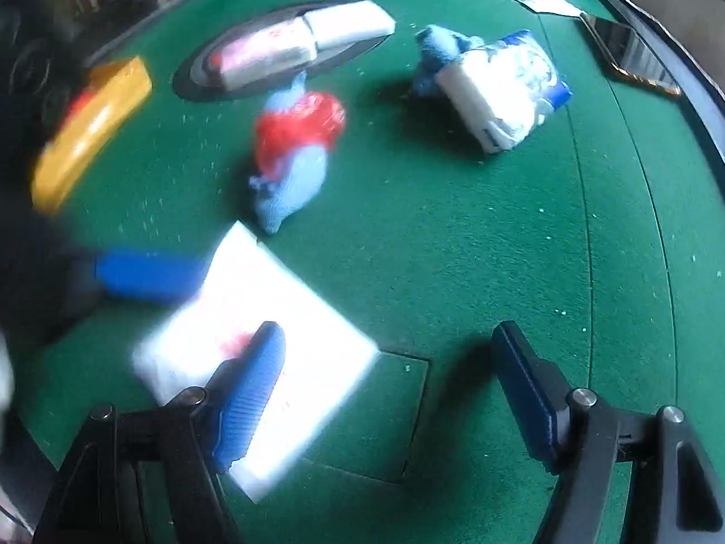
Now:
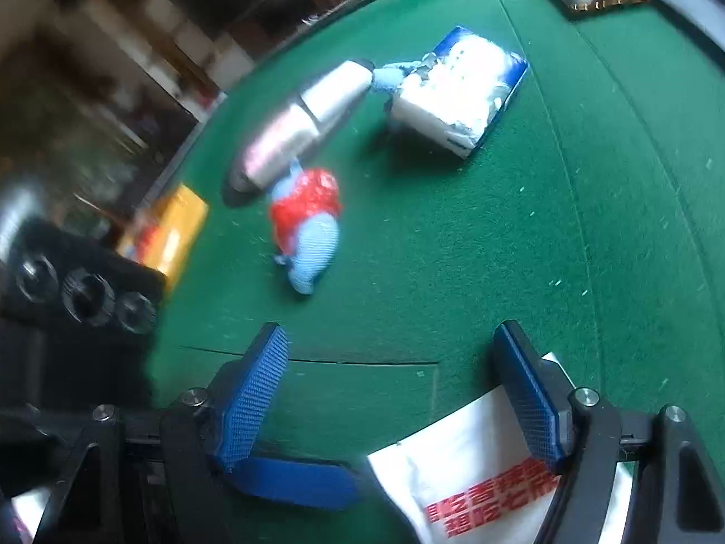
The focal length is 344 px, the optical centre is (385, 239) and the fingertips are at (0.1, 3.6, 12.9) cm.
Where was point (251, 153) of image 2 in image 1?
[231, 49]
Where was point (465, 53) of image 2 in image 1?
[528, 57]
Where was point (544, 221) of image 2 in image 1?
[558, 249]
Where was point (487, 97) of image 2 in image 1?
[535, 108]
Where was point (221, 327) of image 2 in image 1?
[141, 238]
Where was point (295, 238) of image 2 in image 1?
[284, 163]
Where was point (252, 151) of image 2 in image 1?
[234, 48]
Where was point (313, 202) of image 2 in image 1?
[317, 130]
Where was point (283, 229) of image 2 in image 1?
[272, 148]
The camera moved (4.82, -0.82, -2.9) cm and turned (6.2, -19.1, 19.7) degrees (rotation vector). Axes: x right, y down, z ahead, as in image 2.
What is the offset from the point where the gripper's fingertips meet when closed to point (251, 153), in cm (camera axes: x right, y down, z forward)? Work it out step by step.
Match in image 1: (231, 49)
Lens distortion: too large to triangulate
Depth ≈ 31.0 cm
Right of the camera ≈ -13.1 cm
Down from the camera ≈ -8.5 cm
Offset = (right, down, depth) - fingertips = (-13.1, -8.5, 31.0) - (0.1, 3.6, 12.9) = (-13.2, -12.1, 18.1) cm
Is that point where the fingertips would close? no
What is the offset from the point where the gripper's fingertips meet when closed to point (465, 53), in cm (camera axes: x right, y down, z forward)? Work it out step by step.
Match in image 1: (528, 57)
Lens distortion: large, but it has little effect on this depth
Without the rotation = (528, 57) rotated by (-6.2, 19.1, -19.7) degrees = (592, 12)
Disparity in x = 592 - 465 = 127 px
Pixels from centre = 592 - 385 = 207 px
Depth = (focal length * move right - pixels from centre * move ahead) / disparity = (344 * 4.82 - 207 * (-2.9)) / 127 = (1658.08 - (-600.3)) / 127 = 2258.38 / 127 = 17.8 cm
Right of the camera ≈ 4.8 cm
Down from the camera ≈ -11.0 cm
Offset = (right, down, depth) - fingertips = (4.8, -11.0, 17.8) - (0.1, 3.6, 12.9) = (4.7, -14.6, 4.9) cm
Is that point where the fingertips would close? no
